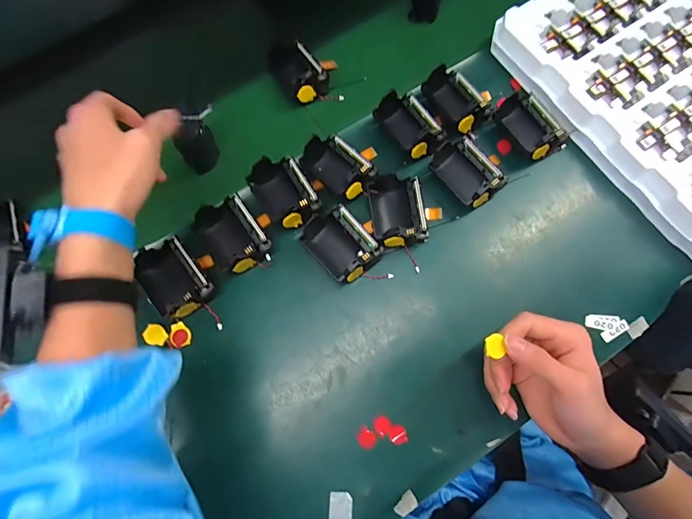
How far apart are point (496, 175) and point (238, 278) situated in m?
0.288

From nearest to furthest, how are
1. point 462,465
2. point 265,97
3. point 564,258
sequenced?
point 462,465, point 564,258, point 265,97

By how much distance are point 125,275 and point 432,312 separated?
268mm

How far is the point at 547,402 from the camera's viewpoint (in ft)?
1.032

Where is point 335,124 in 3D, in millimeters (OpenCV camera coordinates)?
(-12, -164, 463)

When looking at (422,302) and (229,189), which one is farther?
(229,189)

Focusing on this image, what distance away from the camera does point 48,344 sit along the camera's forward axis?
25.6 centimetres

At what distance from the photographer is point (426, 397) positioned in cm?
36.8

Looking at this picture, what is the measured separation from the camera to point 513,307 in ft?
1.254

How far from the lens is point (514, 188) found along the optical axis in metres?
0.407

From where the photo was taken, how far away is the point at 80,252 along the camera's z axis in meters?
0.272

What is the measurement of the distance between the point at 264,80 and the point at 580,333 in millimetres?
434

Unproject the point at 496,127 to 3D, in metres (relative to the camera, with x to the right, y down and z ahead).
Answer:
(0.171, -0.149, 0.417)

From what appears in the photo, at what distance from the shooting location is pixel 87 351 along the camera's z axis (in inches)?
10.34

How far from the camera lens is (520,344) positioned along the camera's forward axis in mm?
307

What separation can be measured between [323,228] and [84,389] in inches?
9.24

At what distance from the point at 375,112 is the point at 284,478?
0.378m

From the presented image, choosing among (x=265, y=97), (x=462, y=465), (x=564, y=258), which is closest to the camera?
(x=462, y=465)

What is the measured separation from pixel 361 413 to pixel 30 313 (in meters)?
0.263

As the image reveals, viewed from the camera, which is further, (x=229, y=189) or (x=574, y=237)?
(x=229, y=189)

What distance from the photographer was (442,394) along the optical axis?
1.210 ft

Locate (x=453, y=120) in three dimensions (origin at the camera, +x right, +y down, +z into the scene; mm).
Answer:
(115, -149, 400)

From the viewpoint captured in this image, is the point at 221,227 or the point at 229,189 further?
the point at 229,189
